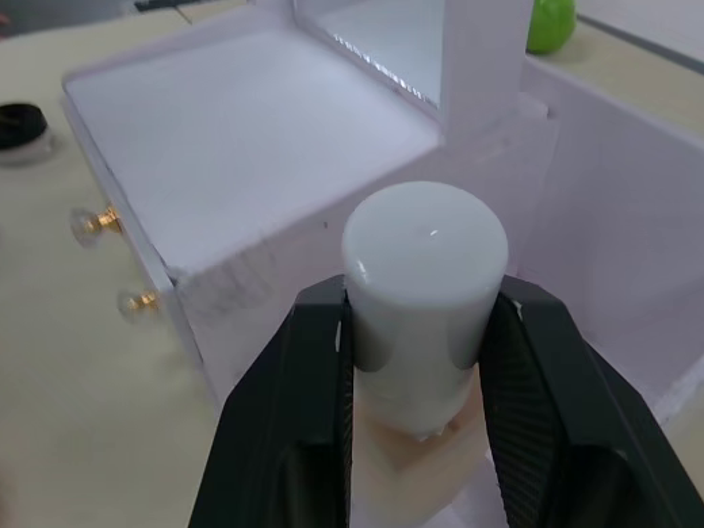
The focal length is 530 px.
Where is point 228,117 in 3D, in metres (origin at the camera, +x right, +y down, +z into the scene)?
(-0.056, -0.066, 0.239)

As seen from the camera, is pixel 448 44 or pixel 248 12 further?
pixel 248 12

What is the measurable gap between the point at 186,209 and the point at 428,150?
0.092 metres

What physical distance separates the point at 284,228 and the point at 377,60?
10.0 centimetres

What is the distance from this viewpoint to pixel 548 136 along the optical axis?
230 mm

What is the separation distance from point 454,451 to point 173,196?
0.137m

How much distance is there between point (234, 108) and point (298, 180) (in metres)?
0.066

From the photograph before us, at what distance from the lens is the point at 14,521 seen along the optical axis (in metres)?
0.232

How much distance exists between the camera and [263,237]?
182mm

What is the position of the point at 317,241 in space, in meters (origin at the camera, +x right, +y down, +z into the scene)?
(-0.012, -0.008, 0.188)

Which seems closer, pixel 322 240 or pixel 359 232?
pixel 359 232

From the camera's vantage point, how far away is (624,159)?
0.206m

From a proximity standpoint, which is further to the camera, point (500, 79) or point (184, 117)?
point (184, 117)

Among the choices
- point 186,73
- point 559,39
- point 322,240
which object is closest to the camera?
point 322,240

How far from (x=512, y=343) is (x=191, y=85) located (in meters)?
0.233

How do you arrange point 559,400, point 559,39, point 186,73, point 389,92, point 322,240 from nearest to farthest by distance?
point 559,400
point 322,240
point 389,92
point 186,73
point 559,39

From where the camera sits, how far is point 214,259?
0.175m

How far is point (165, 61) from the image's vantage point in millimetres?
277

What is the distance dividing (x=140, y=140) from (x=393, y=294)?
18.9 cm

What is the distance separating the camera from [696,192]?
186mm

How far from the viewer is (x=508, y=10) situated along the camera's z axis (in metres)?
0.170

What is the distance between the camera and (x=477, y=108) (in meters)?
0.195

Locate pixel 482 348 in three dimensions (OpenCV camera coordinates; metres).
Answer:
(0.022, 0.014, 0.092)
